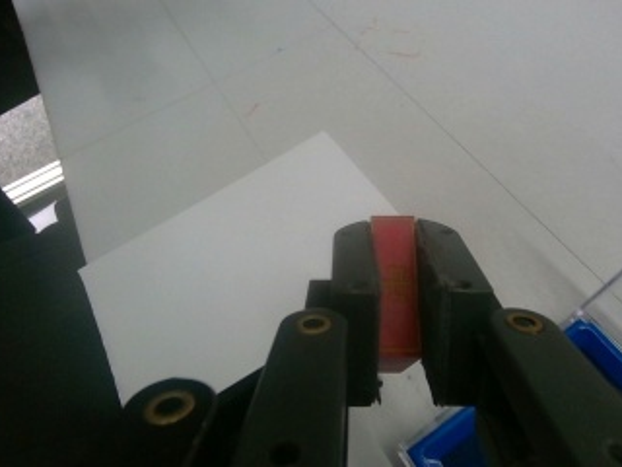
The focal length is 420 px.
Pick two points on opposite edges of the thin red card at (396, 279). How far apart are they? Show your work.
Real span ≈ 4.0 cm
Endpoints: (393, 217), (402, 369)
Span in the image = √((402 − 393)² + (369 − 217)²) = 152 px
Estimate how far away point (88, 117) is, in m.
0.273
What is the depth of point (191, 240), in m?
0.214
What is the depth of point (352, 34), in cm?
28.4
